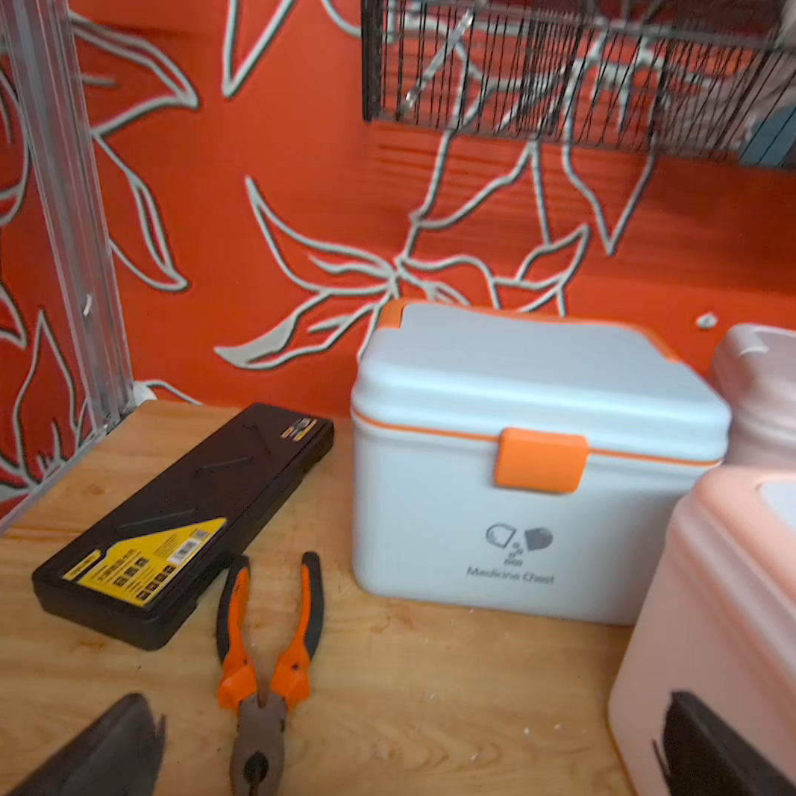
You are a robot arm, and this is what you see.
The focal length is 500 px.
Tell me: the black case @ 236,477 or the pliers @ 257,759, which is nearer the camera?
The pliers.
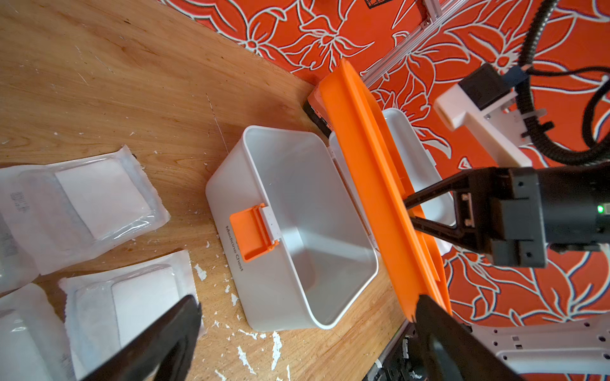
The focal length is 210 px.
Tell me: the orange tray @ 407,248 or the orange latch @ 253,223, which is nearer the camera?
The orange tray.
